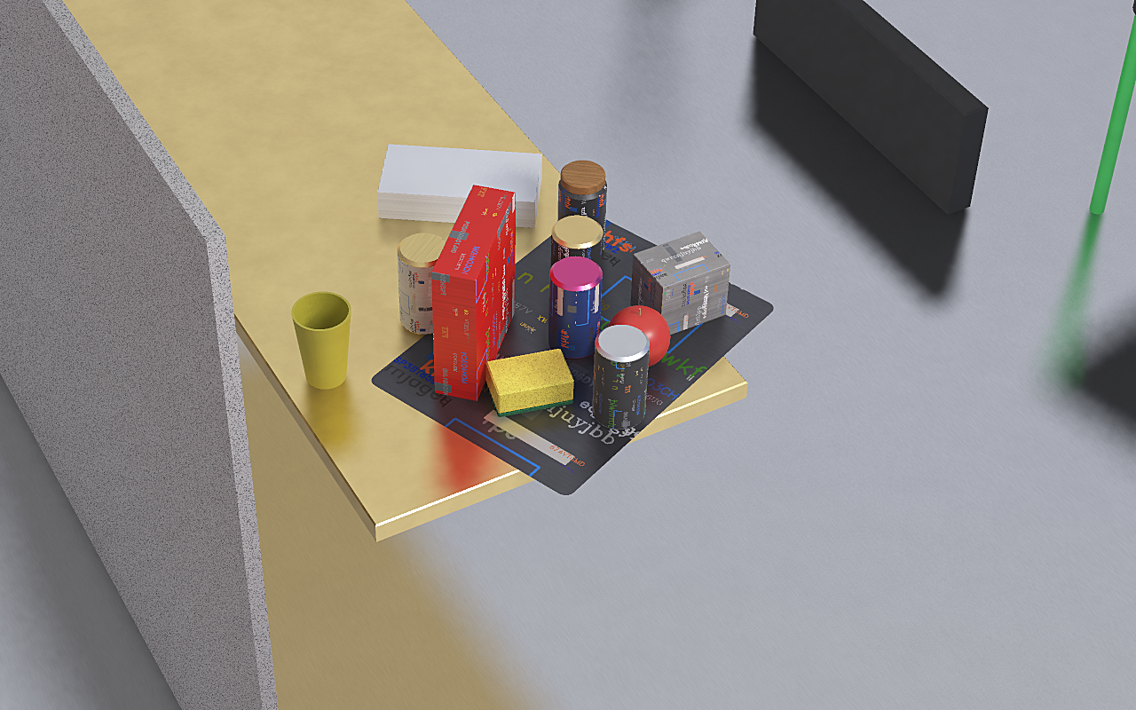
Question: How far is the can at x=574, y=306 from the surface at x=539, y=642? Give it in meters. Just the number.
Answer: 0.74

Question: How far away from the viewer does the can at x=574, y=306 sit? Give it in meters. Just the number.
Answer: 2.71

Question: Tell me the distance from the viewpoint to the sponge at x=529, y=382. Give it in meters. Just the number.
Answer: 2.68

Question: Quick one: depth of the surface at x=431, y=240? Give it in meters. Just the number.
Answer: 2.75

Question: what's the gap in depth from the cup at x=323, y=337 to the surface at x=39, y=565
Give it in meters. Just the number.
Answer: 0.70

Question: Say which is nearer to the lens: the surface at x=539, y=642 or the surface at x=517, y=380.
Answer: surface at x=517, y=380

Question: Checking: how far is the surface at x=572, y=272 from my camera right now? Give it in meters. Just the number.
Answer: 2.71

